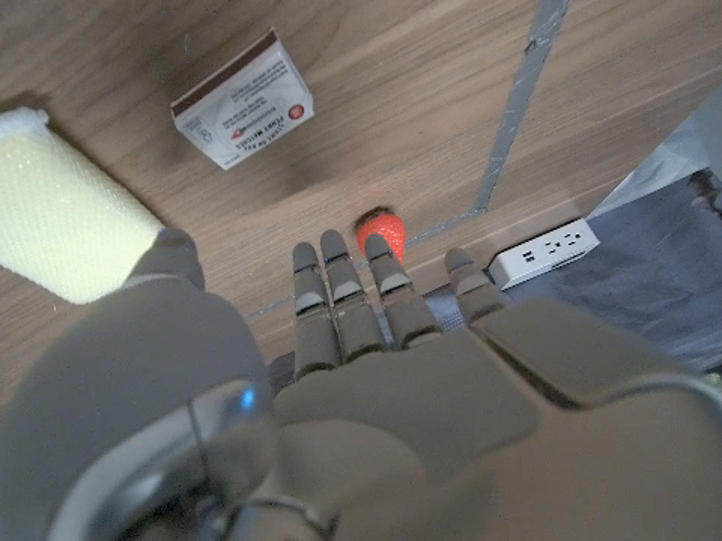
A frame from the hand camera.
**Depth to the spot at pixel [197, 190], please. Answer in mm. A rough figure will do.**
187

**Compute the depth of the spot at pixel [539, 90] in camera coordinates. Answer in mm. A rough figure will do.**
241

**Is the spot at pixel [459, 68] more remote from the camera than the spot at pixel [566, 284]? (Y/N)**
N.

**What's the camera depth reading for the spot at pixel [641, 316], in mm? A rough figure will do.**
561

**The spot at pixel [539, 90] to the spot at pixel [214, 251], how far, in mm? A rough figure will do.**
249

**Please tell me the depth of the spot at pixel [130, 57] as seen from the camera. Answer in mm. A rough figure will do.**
118

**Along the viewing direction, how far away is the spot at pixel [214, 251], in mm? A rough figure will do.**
246

